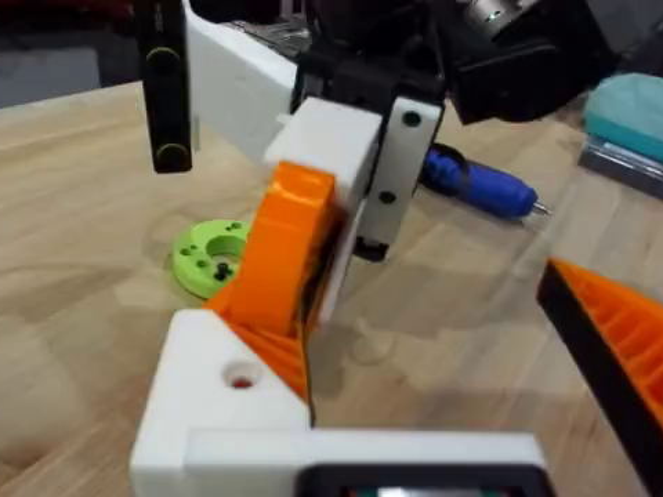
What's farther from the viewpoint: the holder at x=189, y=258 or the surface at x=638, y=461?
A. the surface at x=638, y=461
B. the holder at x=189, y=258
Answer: B.
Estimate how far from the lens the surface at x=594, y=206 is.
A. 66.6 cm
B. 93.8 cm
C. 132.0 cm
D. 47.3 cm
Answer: A.
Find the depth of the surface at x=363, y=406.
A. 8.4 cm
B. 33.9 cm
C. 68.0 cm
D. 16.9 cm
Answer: B.
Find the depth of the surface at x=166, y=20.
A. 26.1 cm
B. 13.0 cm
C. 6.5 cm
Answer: A.
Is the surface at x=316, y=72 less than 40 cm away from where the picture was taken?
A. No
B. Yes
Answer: B.
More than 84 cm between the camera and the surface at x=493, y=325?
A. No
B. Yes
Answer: A.
